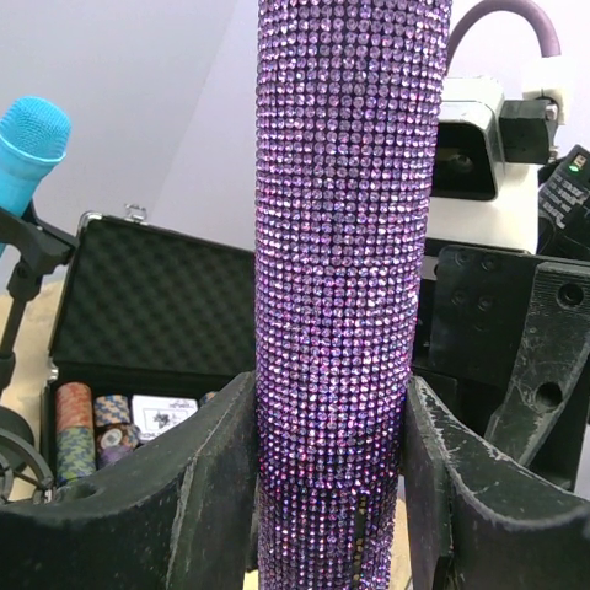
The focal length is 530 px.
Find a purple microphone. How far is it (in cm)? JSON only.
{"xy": [349, 52], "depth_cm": 9.1}
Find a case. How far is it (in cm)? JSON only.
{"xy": [154, 322], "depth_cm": 72.3}
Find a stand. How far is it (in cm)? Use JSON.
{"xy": [46, 246], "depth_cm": 43.9}
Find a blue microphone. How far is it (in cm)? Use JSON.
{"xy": [31, 140], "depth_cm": 39.5}
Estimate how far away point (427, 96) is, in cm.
10.0
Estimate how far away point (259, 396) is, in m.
0.121
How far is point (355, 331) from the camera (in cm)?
10.7
